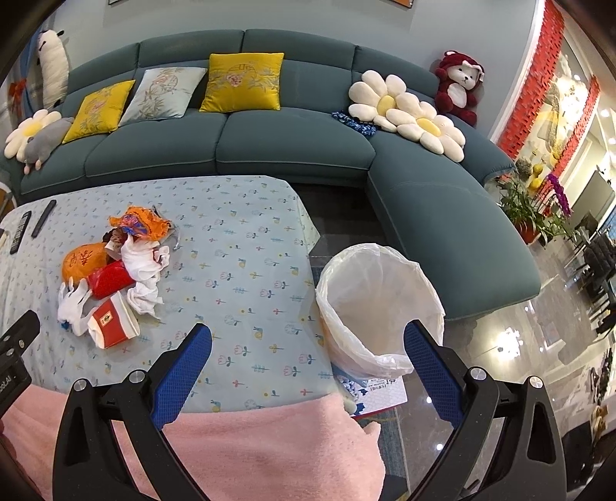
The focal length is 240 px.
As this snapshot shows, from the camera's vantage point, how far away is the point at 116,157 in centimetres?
73.4

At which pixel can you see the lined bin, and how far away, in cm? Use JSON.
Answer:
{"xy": [379, 305], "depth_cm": 56.6}

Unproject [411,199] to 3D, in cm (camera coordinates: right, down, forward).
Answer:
(36.8, -21.5, 78.8)

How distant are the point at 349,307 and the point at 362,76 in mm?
1415

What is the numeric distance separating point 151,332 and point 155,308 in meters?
0.04

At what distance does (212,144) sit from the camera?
855 millimetres

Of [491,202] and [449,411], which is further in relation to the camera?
[491,202]

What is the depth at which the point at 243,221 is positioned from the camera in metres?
0.50

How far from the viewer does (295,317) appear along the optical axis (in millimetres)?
382

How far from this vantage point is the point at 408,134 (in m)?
1.14

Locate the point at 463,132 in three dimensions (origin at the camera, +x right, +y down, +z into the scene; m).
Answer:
(1.042, -0.859, 1.202)

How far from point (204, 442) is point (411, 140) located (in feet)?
4.85

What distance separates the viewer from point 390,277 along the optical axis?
20.26 inches

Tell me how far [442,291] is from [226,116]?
1.23 m

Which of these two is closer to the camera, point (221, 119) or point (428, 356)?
point (428, 356)

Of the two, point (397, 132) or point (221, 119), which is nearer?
point (221, 119)

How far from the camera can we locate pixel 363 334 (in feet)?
1.94

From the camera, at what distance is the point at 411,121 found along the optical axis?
1.18 metres
